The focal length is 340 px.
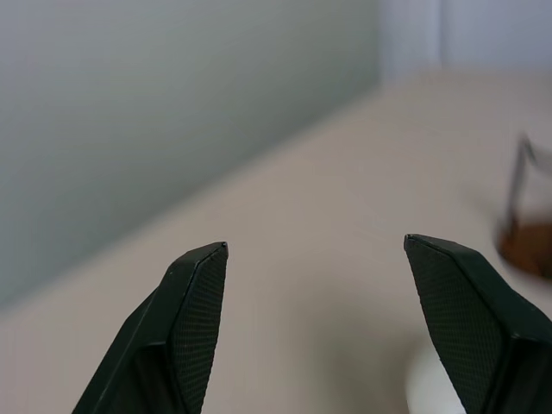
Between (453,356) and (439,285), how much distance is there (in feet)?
0.052

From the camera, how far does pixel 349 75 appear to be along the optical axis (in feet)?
2.873

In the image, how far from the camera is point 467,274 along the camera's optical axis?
71 mm

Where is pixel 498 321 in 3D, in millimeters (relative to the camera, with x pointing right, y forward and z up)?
(40, 61, -21)

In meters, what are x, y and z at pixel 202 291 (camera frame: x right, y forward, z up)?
(-0.017, 0.077, -0.019)

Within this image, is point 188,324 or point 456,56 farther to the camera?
point 456,56

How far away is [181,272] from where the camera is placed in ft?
0.247

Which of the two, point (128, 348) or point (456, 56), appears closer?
point (128, 348)

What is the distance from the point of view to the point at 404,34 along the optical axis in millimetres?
827

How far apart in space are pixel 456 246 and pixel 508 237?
27.8 centimetres

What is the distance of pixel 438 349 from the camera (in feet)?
0.272

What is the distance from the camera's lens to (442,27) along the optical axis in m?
0.768

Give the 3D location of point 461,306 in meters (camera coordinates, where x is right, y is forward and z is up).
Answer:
(0.040, 0.072, -0.021)

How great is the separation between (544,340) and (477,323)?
11mm

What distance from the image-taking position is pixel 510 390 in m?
0.061

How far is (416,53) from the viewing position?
2.718ft

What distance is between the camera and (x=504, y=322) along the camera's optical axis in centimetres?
6.0

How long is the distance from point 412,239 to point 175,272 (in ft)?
0.220

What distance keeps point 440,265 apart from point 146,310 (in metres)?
0.067

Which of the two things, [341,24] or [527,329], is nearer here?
[527,329]

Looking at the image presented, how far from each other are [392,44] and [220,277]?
932 mm
